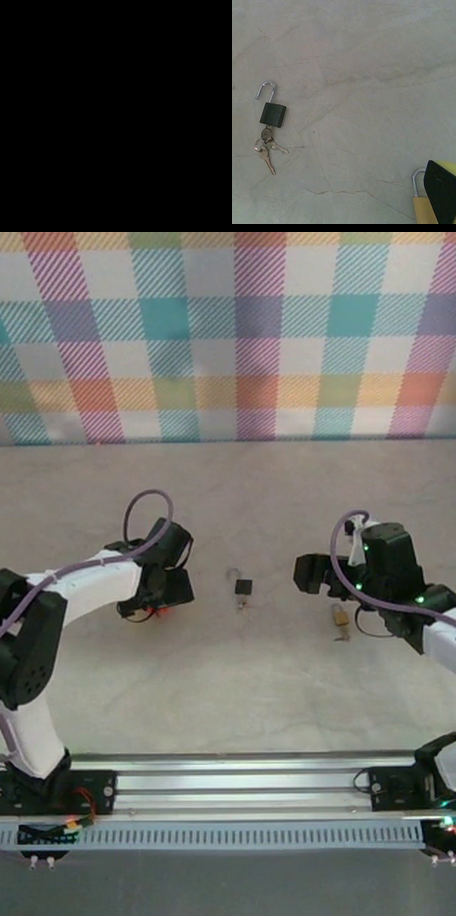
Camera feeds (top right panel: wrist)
Prompt: What up/down adjustment of the end effector, in its own frame, centers it on the brass padlock at <419, 204>?
Response: That's 101 millimetres down, gripper frame.

Prompt: Sideways, where's the brass padlock at <419, 204> compared to the fingertips?
Response: Around 91 millimetres to the right.

Prompt: In this wrist-cam shot, is the black padlock at <273, 114> right of the fingers? Reply YES or NO.
Response: NO

Prompt: Robot, how far forward along the gripper's pointing direction is the brass padlock at <419, 204> from your fingertips?
Response: About 60 millimetres along the axis.

